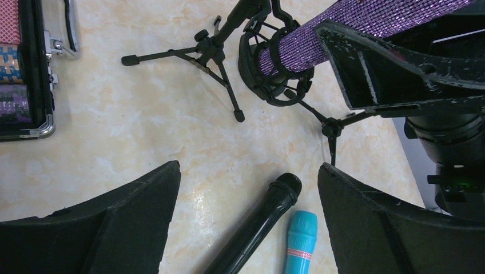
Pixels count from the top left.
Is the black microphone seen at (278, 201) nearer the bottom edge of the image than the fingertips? Yes.
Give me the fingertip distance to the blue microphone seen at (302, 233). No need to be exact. It's 28cm.
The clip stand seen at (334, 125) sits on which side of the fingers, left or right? Right!
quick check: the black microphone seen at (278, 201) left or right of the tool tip Right, no doubt.
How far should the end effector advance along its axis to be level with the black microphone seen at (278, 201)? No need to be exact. Still 9cm.
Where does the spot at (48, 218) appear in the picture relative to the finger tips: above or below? The spot at (48, 218) appears below the finger tips in the picture.
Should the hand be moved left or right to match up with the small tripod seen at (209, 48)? Should be left.
